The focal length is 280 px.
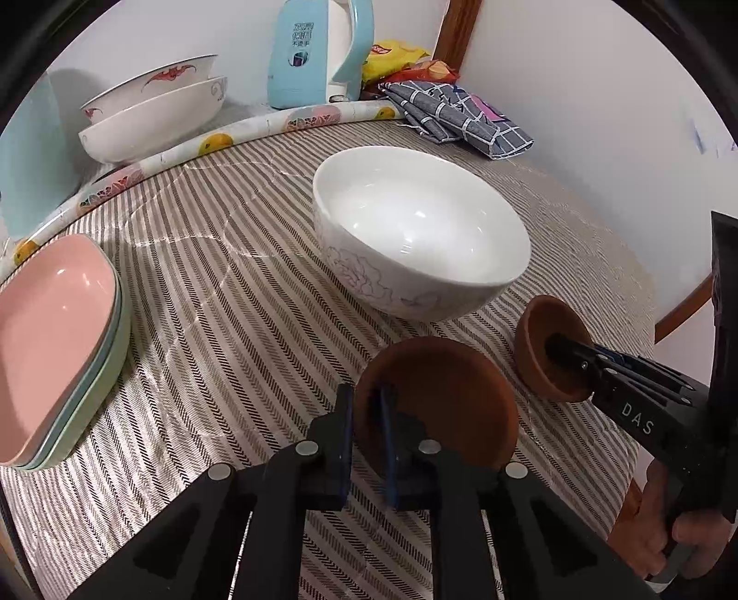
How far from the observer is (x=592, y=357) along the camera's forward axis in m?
0.129

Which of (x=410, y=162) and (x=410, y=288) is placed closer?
(x=410, y=288)

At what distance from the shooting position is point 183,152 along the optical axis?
20.5cm

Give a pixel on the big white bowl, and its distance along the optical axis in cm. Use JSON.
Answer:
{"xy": [419, 230], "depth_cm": 18.7}

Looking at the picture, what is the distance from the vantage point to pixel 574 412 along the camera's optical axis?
153 millimetres

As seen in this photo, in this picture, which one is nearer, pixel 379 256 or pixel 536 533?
pixel 536 533

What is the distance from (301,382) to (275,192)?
0.162m

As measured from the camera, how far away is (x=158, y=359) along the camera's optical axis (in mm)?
123

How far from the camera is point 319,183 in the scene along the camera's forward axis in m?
0.127

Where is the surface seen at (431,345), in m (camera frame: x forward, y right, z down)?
(0.127, 0.030, 0.011)

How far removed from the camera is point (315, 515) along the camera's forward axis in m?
0.101

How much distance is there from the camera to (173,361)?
0.125m

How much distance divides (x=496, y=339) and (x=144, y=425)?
0.692 ft

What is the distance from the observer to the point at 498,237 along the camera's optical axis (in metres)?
0.153

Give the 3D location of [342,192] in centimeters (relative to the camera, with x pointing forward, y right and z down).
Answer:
(15.5, -1.3, -7.5)

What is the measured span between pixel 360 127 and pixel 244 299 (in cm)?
31.4

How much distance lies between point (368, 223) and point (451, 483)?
0.513 feet
